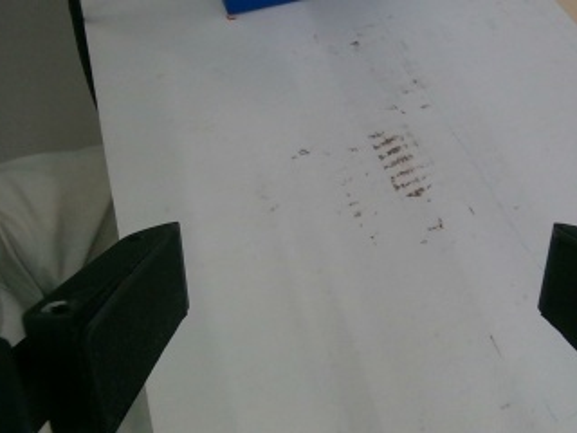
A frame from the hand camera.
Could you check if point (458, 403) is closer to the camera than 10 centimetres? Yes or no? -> no
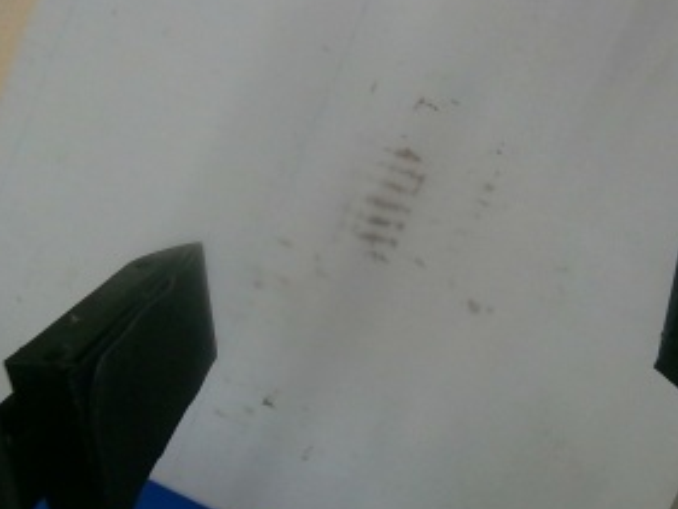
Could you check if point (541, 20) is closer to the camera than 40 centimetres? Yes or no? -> yes
